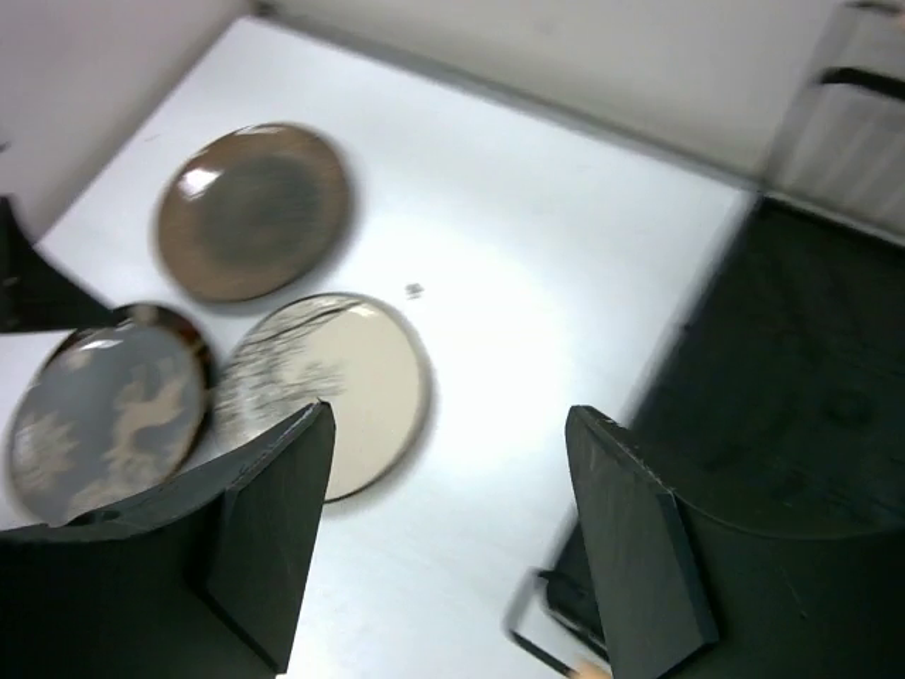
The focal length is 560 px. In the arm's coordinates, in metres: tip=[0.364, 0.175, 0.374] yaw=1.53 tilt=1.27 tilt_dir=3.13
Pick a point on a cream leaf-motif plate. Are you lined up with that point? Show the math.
Cream leaf-motif plate: pixel (341, 350)
Spot straight below the gripper: (504, 531)
Offset right in the picture ≈ -0.158 m
Offset up in the picture ≈ 0.177 m
Picture right, in the arm's axes = (cos(yaw), sin(yaw)) = (cos(1.53), sin(1.53)) = (0.041, 0.999)
Picture up, in the arm's axes = (-sin(yaw), cos(yaw)) = (-0.999, 0.041)
Move = offset right × picture right + offset up × picture up = -0.158 × (0.041, 0.999) + 0.177 × (-0.999, 0.041) = (-0.183, -0.151) m
New position = tip + move = (0.364, 0.175) + (-0.183, -0.151) = (0.181, 0.024) m
Length of the move = √((-0.183)² + (-0.151)²) = 0.237 m
Lined up (within 0.02 m)? 0.237 ≥ 0.02, so no
